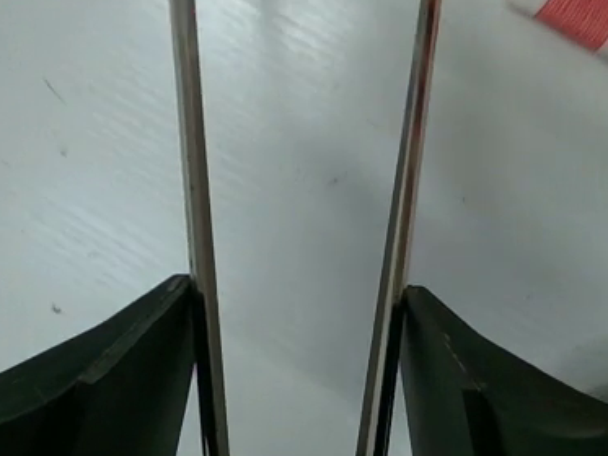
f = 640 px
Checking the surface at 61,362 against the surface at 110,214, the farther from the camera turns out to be the surface at 110,214.
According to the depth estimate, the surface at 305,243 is 10 inches from the camera.
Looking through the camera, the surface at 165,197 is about 10 inches away.
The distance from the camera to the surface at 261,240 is 10 inches.
